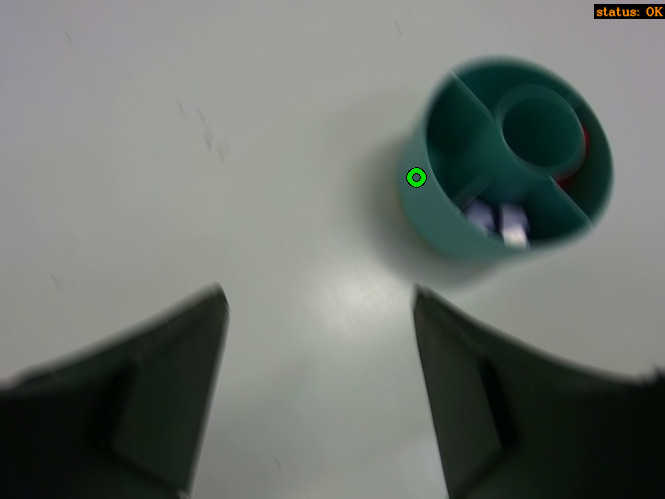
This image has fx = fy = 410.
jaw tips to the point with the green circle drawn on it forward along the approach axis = 15.5 centimetres.
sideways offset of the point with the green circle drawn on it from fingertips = 6.8 centimetres to the right.
